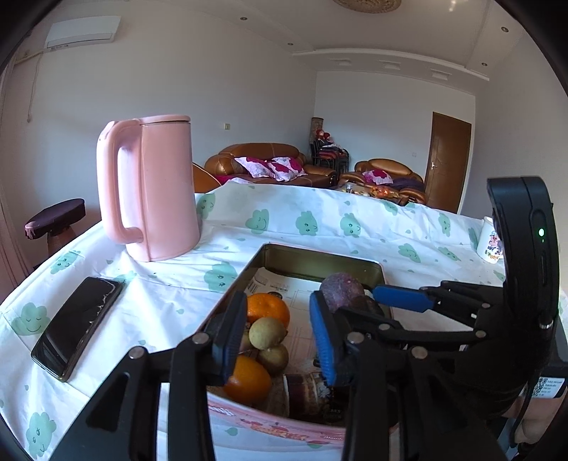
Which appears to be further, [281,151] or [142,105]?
[281,151]

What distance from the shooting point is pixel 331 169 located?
369.8 cm

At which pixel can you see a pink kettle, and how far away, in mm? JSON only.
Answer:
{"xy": [160, 188], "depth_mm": 266}

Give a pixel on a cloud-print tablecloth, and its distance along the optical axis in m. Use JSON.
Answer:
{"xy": [320, 220], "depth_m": 0.437}

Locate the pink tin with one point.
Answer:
(277,431)

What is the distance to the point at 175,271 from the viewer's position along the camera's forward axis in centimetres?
27.3

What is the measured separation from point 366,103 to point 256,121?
2.432m

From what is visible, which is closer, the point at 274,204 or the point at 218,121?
the point at 274,204

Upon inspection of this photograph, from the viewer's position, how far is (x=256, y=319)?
0.174m

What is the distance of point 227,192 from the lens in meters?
0.434

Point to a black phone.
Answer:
(76, 326)

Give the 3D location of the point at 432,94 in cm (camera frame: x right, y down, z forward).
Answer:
(305.1, -291.2, 267.7)

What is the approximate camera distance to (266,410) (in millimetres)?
126

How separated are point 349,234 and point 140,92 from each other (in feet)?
8.035

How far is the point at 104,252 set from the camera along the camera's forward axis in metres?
0.276

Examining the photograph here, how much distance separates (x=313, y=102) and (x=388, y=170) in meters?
2.307

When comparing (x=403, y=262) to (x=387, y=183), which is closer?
(x=403, y=262)

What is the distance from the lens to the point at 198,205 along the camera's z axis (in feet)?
1.376

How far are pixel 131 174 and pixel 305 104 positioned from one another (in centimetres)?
465.9

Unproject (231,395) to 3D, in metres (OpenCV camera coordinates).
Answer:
(-0.031, 0.103, 0.118)

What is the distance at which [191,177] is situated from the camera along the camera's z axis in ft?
1.046
